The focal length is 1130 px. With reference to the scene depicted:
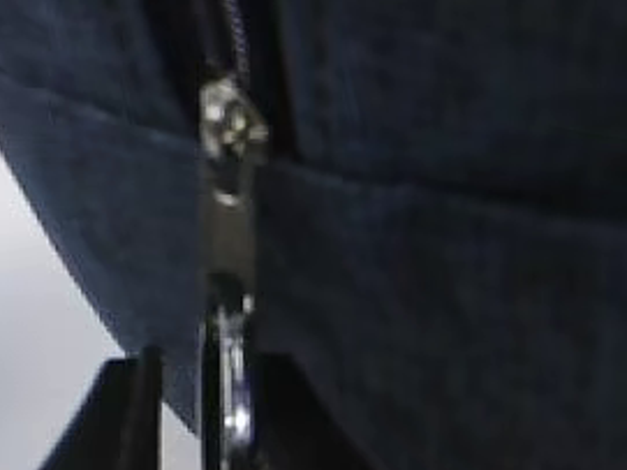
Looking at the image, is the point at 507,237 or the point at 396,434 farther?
the point at 396,434

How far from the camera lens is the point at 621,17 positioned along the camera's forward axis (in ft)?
0.215

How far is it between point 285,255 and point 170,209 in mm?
13

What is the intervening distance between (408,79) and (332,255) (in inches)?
1.01

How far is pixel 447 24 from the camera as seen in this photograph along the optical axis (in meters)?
0.071

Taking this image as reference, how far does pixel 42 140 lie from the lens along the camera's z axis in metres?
0.110

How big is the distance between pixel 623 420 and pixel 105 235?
0.054 metres

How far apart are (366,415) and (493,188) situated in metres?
0.040

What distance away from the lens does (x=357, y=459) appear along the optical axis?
96 mm

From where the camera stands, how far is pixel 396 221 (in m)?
0.091

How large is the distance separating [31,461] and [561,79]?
13.8 centimetres

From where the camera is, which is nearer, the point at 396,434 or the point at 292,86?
the point at 292,86

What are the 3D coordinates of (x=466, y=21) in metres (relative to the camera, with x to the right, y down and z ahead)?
(0.009, -0.013, 0.070)

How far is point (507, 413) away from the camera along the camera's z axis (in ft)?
0.340

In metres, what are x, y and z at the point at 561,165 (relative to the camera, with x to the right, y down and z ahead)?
(0.017, -0.005, 0.079)

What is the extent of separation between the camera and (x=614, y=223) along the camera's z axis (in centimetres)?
8.2

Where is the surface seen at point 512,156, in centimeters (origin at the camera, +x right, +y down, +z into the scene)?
(1.4, -0.5, 7.9)

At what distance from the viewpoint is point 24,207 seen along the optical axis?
228 millimetres

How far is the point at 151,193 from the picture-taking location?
0.350 ft
